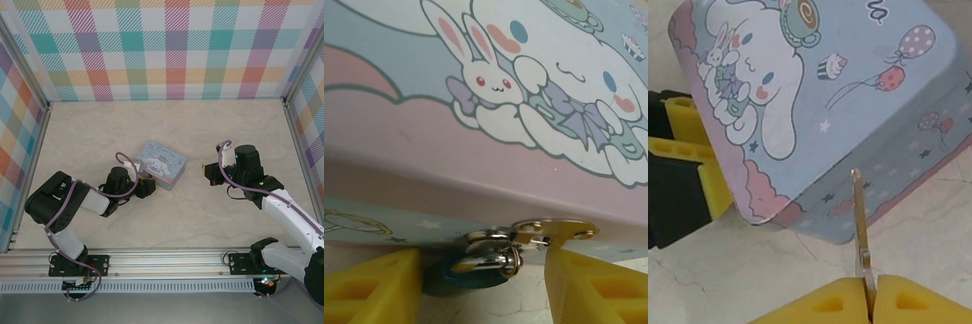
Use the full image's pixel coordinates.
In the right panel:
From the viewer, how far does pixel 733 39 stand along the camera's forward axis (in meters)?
0.278

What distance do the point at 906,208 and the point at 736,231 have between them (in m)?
0.123

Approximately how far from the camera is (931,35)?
0.670 feet

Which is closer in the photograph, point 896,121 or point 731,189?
point 896,121

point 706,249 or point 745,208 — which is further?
point 706,249

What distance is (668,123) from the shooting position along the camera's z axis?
33.0cm

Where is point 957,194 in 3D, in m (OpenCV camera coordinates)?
(0.078, 0.017, 0.257)

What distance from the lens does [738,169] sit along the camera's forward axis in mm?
247

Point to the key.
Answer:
(860, 225)

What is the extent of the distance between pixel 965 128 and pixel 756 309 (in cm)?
16.6

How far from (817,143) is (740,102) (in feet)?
0.192

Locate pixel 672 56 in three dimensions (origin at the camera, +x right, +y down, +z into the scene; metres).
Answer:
(-0.121, -0.095, 0.446)

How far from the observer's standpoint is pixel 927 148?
24.2cm

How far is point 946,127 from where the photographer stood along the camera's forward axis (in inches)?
9.25

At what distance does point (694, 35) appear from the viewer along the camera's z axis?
0.302 m

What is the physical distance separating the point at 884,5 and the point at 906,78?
4.1 cm

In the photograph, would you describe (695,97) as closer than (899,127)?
No

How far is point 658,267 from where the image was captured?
371 millimetres
